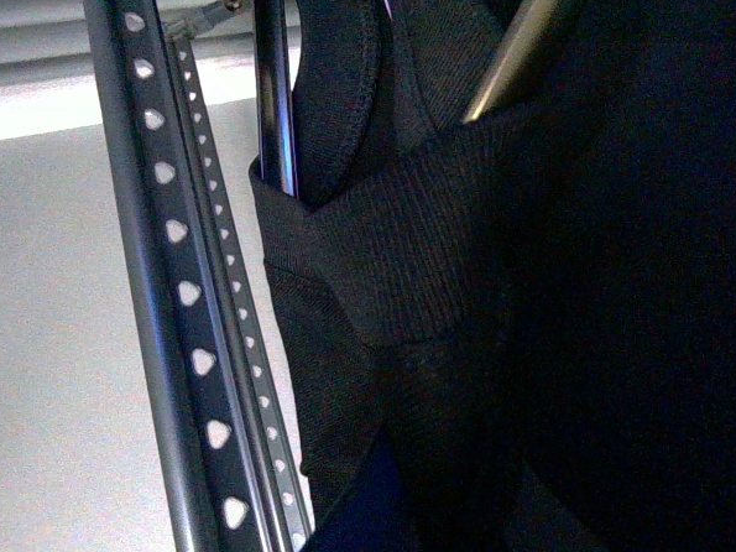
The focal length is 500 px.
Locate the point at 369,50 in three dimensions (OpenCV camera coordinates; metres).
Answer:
(0.000, -0.048, 0.105)

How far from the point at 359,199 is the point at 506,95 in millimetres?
27

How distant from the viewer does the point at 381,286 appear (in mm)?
66

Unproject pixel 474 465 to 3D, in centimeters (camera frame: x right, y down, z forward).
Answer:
(1.5, 2.6, 6.7)

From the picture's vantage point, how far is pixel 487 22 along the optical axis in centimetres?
7.7

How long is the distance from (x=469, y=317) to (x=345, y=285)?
0.02m

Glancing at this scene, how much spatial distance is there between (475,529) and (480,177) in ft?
0.15

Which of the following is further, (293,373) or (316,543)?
(293,373)

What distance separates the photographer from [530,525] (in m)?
0.06

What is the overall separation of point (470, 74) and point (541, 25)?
1.2cm

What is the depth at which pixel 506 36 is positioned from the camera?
72 mm

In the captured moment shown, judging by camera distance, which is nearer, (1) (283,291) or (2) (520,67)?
(2) (520,67)

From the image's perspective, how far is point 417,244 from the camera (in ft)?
0.21

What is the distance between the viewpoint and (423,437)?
0.222ft

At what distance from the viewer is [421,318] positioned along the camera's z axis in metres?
0.07

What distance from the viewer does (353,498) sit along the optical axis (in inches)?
2.45

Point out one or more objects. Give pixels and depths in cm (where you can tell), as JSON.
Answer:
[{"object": "ribbed collar", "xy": [397, 263], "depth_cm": 6.5}, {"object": "rail", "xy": [165, 276]}]
